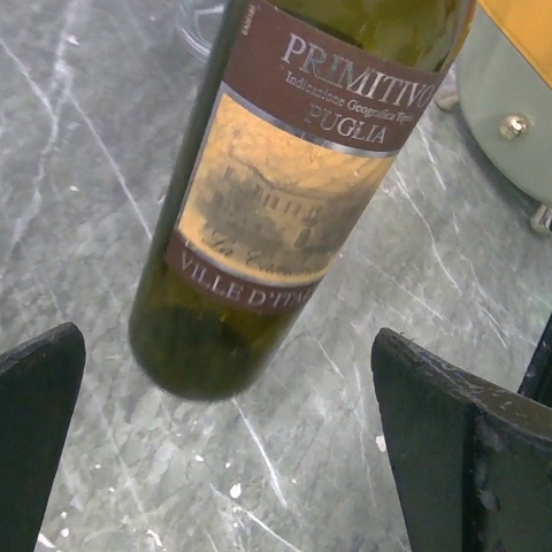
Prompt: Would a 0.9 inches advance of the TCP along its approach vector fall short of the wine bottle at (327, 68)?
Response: yes

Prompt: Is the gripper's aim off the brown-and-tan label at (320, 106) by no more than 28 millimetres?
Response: no

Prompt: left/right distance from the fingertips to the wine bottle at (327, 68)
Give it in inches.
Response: right: 1.1

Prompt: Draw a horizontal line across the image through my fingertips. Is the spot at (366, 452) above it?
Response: no

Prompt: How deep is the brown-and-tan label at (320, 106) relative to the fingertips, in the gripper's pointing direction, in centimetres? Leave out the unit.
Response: 4.8

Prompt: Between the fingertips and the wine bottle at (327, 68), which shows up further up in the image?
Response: the wine bottle at (327, 68)

